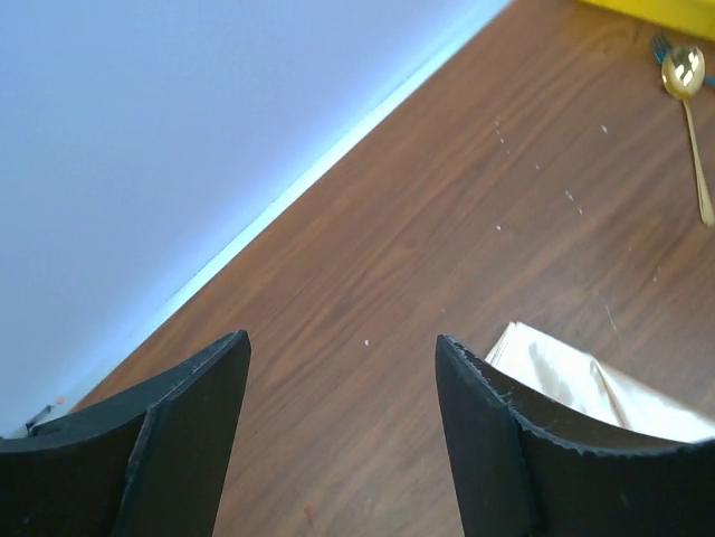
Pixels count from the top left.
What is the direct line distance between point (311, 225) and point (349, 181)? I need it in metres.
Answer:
0.073
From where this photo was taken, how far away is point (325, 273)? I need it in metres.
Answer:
0.512
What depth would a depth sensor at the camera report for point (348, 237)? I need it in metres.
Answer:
0.521
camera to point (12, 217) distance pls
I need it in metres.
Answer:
0.372
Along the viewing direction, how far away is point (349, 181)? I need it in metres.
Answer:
0.550
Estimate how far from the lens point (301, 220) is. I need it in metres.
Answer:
0.548
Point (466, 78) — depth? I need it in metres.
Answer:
0.561
